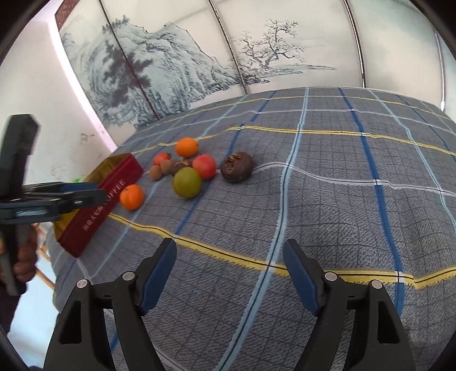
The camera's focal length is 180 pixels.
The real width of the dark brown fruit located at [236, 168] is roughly 0.041 meters.
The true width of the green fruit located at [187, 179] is 0.036 meters.
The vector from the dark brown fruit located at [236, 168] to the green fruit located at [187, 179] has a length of 0.059 meters.
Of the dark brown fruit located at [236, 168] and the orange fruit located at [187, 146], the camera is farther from the orange fruit.
